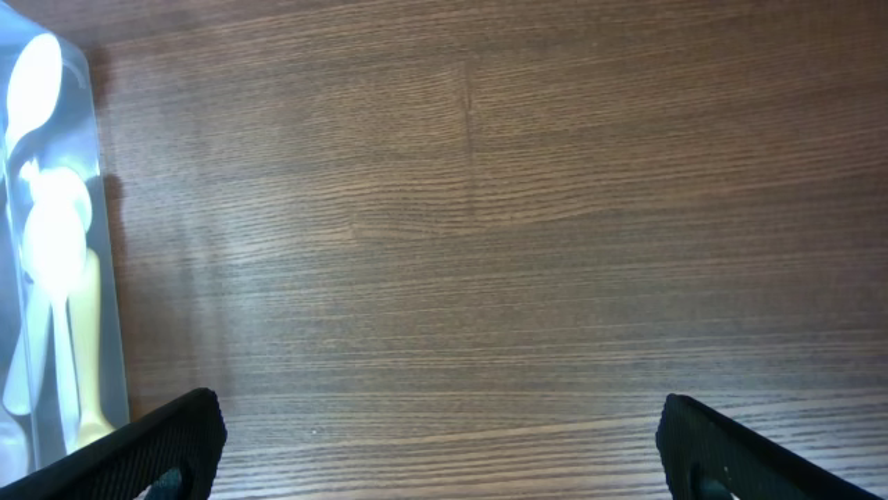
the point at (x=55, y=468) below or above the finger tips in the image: below
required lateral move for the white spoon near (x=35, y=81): left
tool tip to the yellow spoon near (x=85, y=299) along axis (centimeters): 16.7
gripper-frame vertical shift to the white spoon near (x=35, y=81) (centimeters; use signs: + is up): 5.1
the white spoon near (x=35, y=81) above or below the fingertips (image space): above
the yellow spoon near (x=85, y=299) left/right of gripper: left
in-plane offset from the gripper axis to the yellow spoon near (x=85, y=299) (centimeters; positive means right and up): [-22.3, -7.3]
